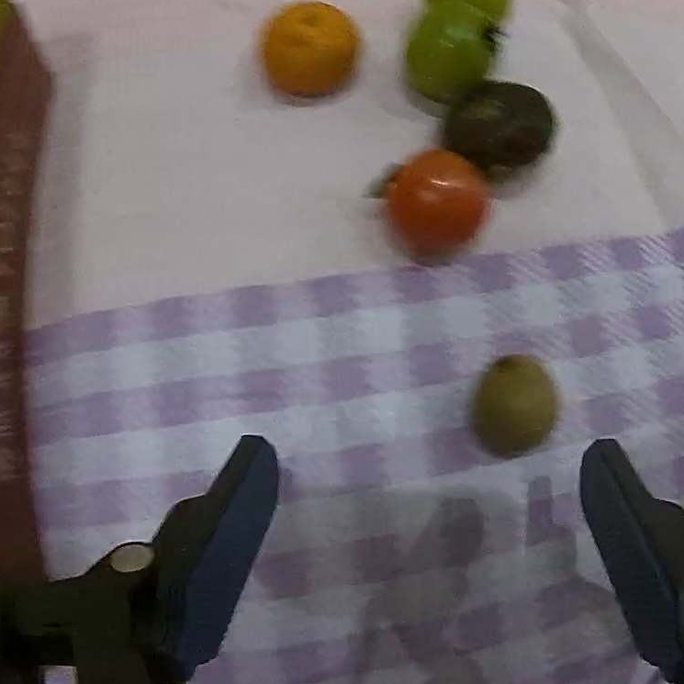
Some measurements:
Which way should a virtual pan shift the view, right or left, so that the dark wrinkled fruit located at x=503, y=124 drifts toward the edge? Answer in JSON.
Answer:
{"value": "left"}
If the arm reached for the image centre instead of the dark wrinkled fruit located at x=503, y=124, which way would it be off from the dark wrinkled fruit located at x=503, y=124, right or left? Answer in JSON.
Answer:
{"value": "left"}
